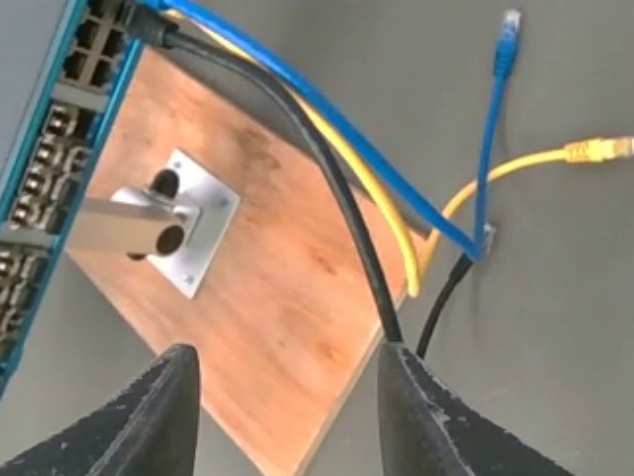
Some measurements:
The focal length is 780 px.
In camera coordinates, the point at column 216, row 283 has a depth of 25.6 inches.
In camera coordinates, the point at column 26, row 74 has a depth of 12.6 inches.
In camera coordinates, the point at column 358, row 143 has a depth of 11.7 inches.
In camera coordinates, the point at column 508, row 263 has a depth of 19.8 inches.
